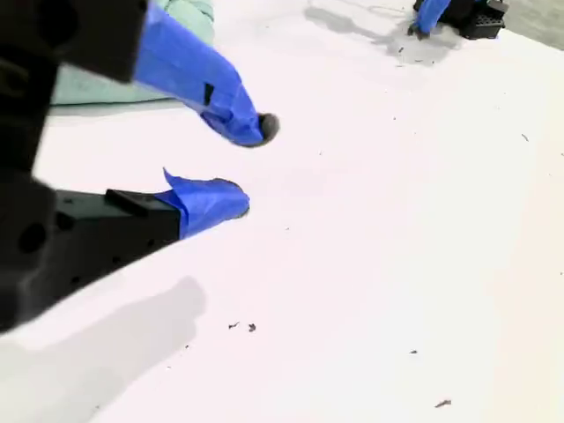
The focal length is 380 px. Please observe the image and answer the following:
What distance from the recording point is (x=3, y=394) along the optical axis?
0.121 metres

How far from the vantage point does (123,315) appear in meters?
0.145

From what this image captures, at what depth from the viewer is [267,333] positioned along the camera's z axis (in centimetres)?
14.8
